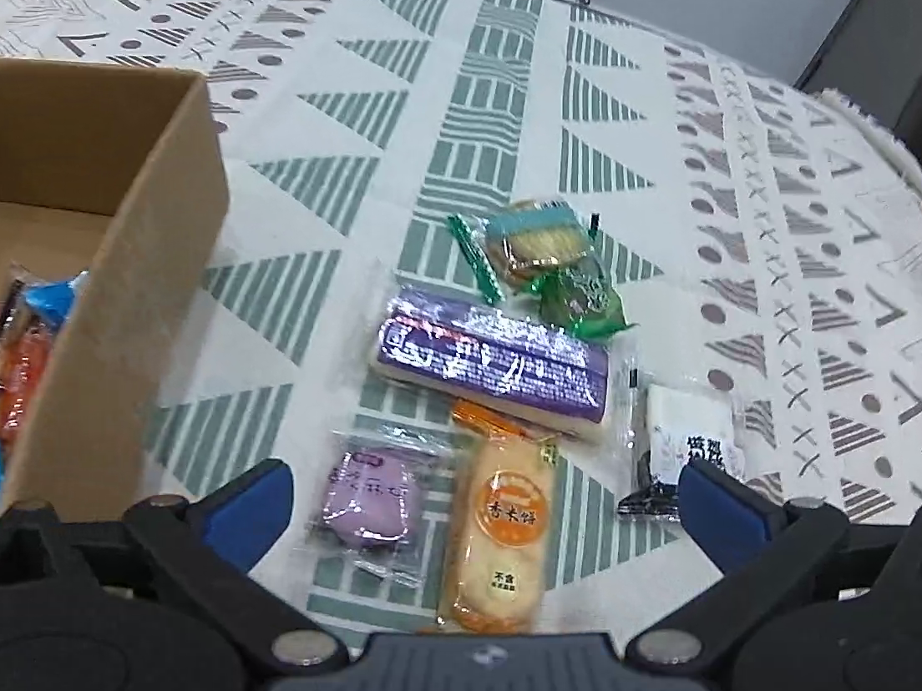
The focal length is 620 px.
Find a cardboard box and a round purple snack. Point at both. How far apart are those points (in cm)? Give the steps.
Cardboard box: at (59, 168), depth ≈ 24.5 cm
Round purple snack: at (366, 504), depth ≈ 22.0 cm
Gap in the image plane ≈ 21.6 cm
Depth gap = 24.5 − 22.0 = 2.5 cm
Total distance = √(gap in the image plane² + depth gap²) = √(21.6² + 2.5²) = 21.7 cm
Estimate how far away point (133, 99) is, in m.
0.218
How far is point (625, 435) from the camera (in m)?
0.285
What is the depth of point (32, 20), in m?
0.368
